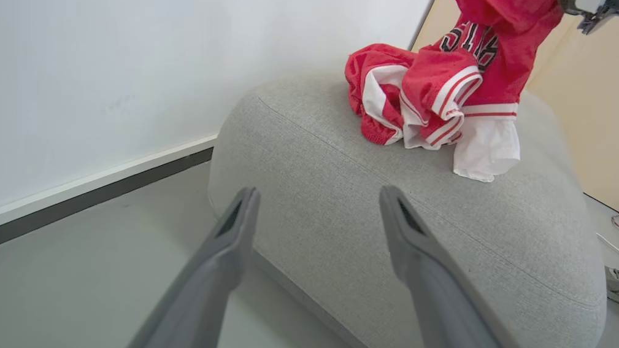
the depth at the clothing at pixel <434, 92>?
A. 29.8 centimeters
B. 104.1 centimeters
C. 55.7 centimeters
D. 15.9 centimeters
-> A
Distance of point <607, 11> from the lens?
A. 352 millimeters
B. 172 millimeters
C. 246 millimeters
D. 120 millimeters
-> C
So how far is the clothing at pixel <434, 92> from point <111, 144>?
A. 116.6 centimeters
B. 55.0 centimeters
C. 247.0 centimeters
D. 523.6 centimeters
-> B
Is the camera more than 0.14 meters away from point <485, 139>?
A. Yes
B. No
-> A
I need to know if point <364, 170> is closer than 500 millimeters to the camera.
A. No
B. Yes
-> B
